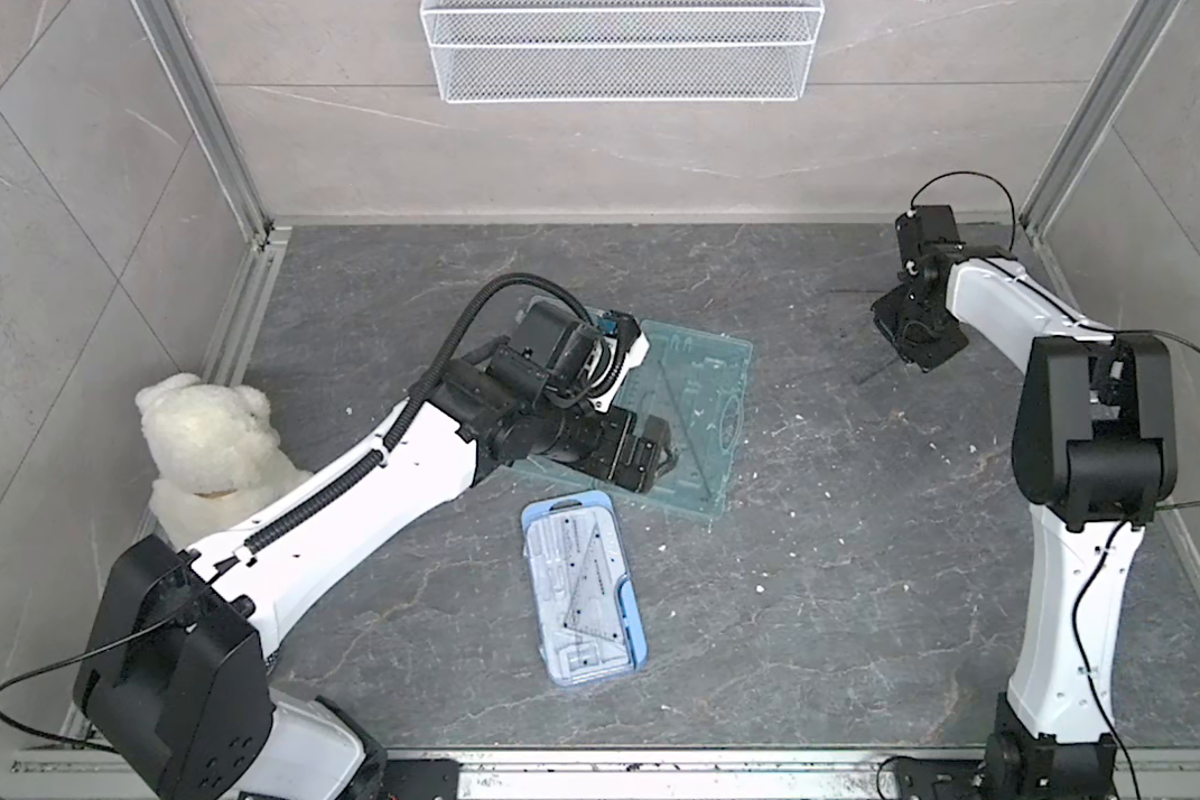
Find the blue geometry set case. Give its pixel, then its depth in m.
(591, 617), 0.849 m
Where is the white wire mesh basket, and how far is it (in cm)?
(717, 37), 90.0 cm
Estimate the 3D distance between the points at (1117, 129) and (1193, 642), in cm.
64.1
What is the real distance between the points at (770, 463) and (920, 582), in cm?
20.4
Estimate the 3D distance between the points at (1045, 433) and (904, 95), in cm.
62.8
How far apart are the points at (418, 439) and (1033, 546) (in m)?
0.486
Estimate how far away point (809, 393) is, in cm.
104.5
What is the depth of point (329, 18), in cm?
102.4
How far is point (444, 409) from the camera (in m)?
0.568
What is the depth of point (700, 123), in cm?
113.4
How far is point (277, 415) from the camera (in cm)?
103.2
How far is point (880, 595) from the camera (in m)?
0.879
